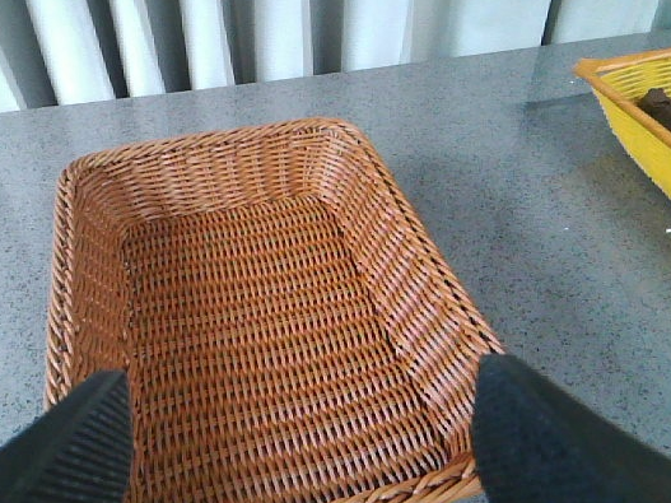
What's the distance from my viewpoint to pixel (x=108, y=157)? Roughly is fine. Reply in plain English. Around 49 centimetres.
Depth to pixel (x=428, y=194), please. Roughly is fine. Reply in plain English. The depth is 57 centimetres.
I want the one farther from the camera, pixel (x=439, y=231) or pixel (x=557, y=325). Reply in plain English. Pixel (x=439, y=231), it's more distant.
For my depth test, please say which of pixel (x=648, y=68) and pixel (x=327, y=317) is the farther object. Reply in plain English. The farther one is pixel (x=648, y=68).
Tell me how far into the scene pixel (x=284, y=3) sits, measured from the camera. Roughly is fine. Reply in plain English. Estimated at 66 centimetres.
Roughly how far is pixel (x=428, y=194) from pixel (x=284, y=3) in the actual scene? Roughly is fine. Reply in plain English. 27 centimetres or so.
How far do you reckon pixel (x=327, y=317) is from pixel (x=108, y=157)? Roughly is fine. Reply in plain English. Estimated: 22 centimetres.
